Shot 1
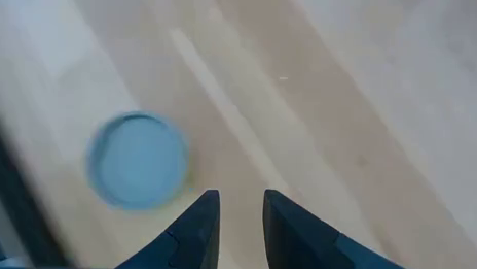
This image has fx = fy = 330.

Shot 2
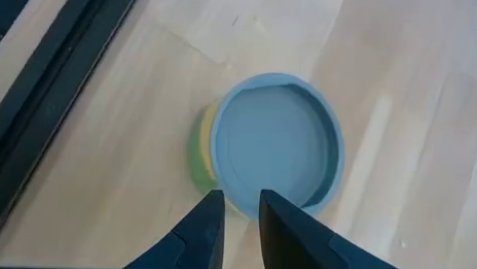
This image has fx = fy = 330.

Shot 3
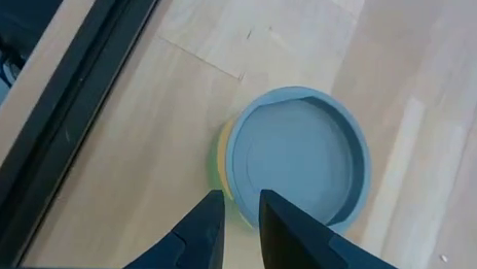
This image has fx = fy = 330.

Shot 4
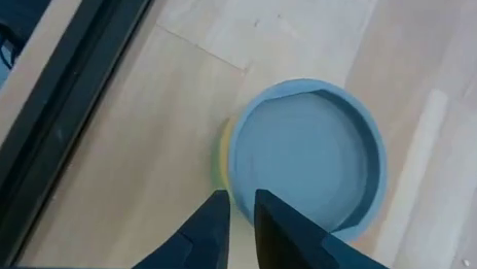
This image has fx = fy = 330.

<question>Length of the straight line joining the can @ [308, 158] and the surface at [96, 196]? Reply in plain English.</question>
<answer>The real-world distance between the can @ [308, 158] and the surface at [96, 196] is approximately 0.087 m.</answer>
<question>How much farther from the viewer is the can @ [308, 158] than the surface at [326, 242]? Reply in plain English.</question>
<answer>The difference in camera distance, the can @ [308, 158] minus the surface at [326, 242], is 0.061 m.</answer>
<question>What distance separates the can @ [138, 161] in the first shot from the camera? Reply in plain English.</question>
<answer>As far as I can tell, the can @ [138, 161] in the first shot is 0.211 m from the camera.</answer>
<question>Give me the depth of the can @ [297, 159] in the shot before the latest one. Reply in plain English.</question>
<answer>The z-distance from the camera to the can @ [297, 159] in the shot before the latest one is 0.141 m.</answer>
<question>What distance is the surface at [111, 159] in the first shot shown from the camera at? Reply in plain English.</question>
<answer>The distance from the camera to the surface at [111, 159] in the first shot shown is 0.210 m.</answer>
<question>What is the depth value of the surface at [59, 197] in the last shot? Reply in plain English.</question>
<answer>The depth of the surface at [59, 197] in the last shot is 0.128 m.</answer>
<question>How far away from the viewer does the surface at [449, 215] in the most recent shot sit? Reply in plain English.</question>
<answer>From the lens, the surface at [449, 215] in the most recent shot is about 0.182 m away.</answer>
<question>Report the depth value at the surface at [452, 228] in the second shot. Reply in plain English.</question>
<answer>From where the picture was taken, the surface at [452, 228] in the second shot is about 0.227 m away.</answer>
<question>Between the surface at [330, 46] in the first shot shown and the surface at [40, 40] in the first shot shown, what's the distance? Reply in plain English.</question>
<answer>The straight-line distance between the surface at [330, 46] in the first shot shown and the surface at [40, 40] in the first shot shown is 0.224 m.</answer>
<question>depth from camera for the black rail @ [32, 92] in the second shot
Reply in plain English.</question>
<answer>The distance between the lens and the black rail @ [32, 92] in the second shot is 0.115 m.</answer>
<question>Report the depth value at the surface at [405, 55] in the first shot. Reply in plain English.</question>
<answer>As far as I can tell, the surface at [405, 55] in the first shot is 0.253 m from the camera.</answer>
